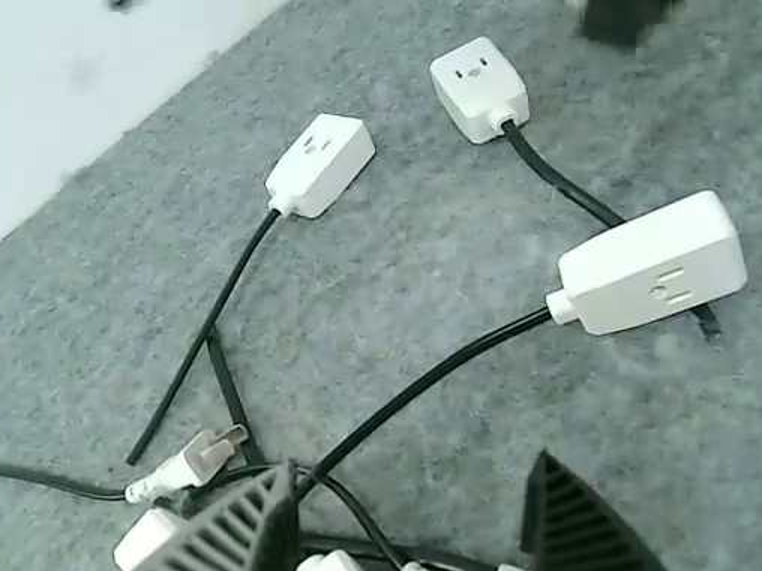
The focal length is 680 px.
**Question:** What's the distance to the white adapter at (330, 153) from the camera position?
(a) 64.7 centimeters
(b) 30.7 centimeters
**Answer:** b

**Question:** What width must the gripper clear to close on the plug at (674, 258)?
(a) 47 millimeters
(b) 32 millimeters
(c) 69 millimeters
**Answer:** b

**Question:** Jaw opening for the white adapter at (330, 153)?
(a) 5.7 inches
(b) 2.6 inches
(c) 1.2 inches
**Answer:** c

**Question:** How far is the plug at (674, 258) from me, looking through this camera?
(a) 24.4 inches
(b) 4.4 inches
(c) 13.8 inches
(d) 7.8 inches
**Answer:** d

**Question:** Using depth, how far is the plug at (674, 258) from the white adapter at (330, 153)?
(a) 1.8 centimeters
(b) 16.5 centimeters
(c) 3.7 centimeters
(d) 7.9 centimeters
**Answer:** b

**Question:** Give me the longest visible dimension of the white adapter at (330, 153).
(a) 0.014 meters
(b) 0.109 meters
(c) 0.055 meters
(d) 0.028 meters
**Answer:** c

